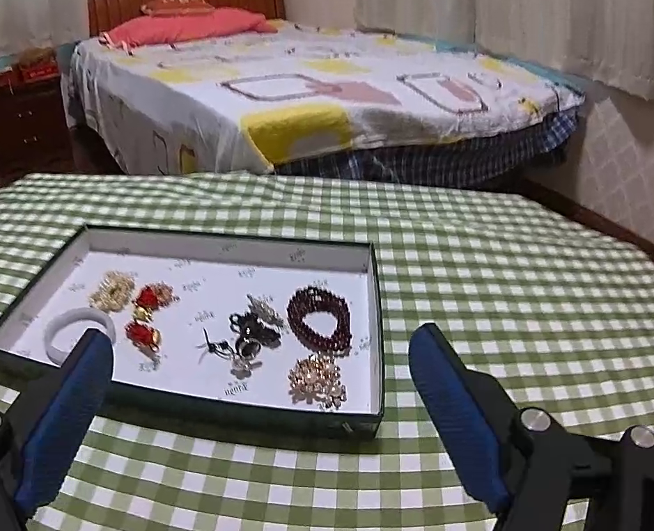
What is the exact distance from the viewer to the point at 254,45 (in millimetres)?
1601

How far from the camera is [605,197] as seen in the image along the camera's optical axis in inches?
57.11

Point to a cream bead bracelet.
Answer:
(111, 289)

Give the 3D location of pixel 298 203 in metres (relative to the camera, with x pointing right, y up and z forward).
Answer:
(-0.041, 0.089, 0.611)

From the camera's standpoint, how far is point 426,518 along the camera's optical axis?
23.5 cm

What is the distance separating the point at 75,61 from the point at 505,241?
7.529 feet

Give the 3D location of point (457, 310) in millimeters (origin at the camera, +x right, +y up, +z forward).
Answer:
(129, -46, 406)

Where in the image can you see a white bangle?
[65,321]

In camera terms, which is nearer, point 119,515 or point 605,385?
point 119,515

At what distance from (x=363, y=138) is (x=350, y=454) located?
0.63m

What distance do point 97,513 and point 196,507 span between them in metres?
0.07

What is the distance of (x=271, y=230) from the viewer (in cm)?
50.0

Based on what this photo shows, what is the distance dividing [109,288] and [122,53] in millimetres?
1663

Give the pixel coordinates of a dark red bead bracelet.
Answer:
(320, 316)

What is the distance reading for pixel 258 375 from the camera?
0.33 metres

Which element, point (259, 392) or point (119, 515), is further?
point (259, 392)

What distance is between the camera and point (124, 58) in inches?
56.18

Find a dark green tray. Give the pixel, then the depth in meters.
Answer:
[188,409], 0.272 meters

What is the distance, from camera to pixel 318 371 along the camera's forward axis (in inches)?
12.57

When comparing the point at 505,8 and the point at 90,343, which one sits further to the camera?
the point at 505,8

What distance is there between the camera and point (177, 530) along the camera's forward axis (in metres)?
0.21
